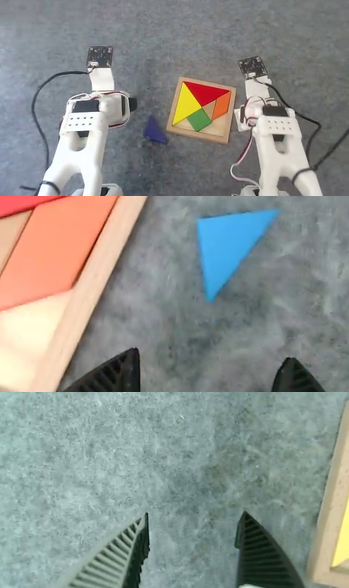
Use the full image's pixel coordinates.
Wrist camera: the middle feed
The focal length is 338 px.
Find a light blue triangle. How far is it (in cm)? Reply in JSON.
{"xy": [230, 247], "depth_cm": 14.3}
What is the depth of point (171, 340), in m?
0.151
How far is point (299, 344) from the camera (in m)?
0.155
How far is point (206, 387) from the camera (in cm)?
15.4
